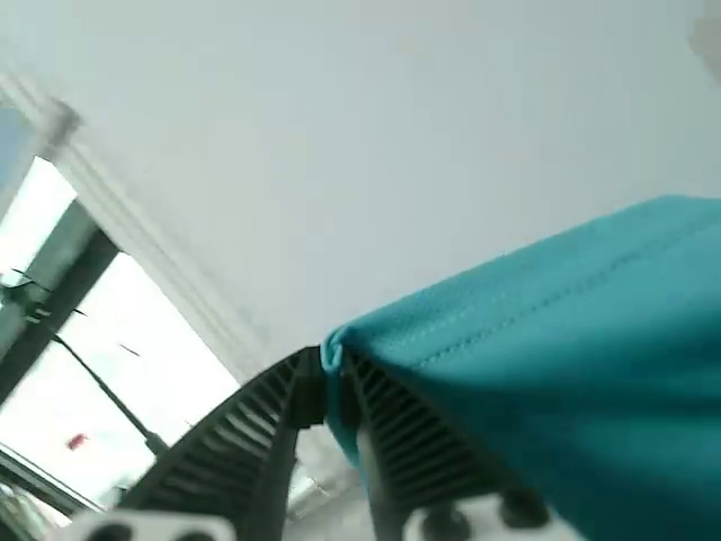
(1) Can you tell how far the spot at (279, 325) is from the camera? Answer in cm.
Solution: 60 cm
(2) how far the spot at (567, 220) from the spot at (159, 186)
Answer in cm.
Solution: 45 cm
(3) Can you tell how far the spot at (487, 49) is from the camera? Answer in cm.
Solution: 44 cm
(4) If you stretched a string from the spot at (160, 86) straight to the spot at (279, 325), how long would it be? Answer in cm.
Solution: 30 cm
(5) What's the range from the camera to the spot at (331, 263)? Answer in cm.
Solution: 56 cm
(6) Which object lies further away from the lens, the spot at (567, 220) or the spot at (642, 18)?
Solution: The spot at (567, 220)
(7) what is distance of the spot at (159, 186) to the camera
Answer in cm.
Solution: 61 cm
